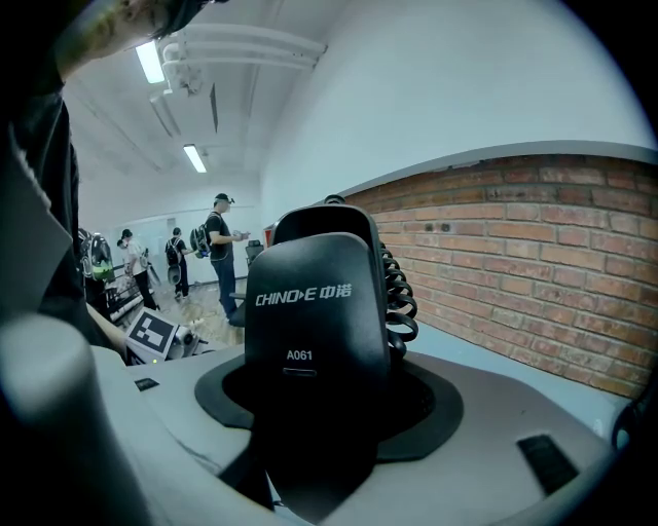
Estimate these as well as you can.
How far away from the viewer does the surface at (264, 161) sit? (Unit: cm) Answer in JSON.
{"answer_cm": 287.9}

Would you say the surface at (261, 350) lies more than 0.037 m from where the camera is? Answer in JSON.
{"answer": true}

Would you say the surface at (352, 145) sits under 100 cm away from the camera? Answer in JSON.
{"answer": true}

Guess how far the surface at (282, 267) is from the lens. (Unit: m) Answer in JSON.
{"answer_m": 0.075}

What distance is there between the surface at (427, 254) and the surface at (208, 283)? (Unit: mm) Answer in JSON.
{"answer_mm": 5257}

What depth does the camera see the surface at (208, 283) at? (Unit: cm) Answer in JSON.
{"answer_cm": 397.1}

